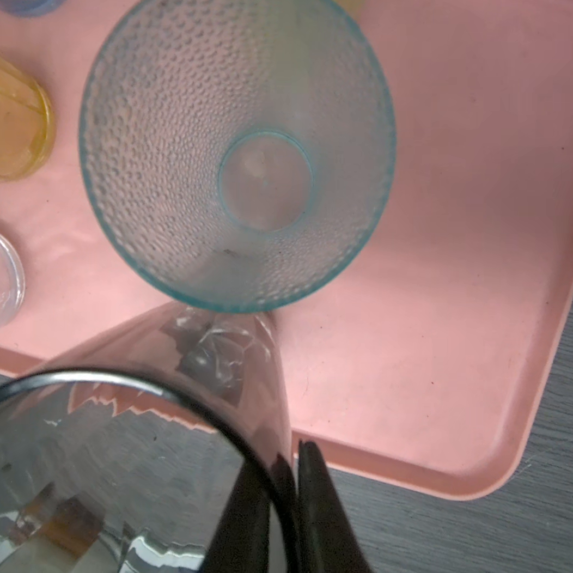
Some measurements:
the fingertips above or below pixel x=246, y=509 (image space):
above
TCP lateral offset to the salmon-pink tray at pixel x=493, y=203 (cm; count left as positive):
-12
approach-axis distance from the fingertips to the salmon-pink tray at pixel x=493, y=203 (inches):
5
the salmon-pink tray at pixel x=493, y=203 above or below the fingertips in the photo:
above
